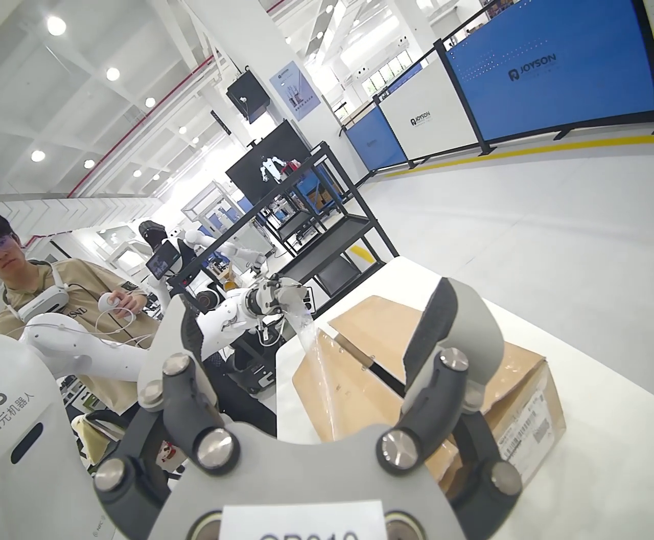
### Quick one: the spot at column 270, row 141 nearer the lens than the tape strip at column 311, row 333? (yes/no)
No

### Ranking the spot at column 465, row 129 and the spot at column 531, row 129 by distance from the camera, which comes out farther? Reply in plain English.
The spot at column 465, row 129 sits farther back.

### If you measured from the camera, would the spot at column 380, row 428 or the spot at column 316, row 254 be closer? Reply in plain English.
Going with the spot at column 380, row 428.

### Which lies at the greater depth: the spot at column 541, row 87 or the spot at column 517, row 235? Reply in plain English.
It's the spot at column 541, row 87.

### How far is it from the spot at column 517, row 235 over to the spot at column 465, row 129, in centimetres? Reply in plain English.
Looks like 173 centimeters.

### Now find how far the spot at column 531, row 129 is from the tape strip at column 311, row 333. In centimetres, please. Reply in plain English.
Straight line: 274 centimeters.

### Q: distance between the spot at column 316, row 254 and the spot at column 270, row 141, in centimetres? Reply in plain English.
Close to 280 centimeters.

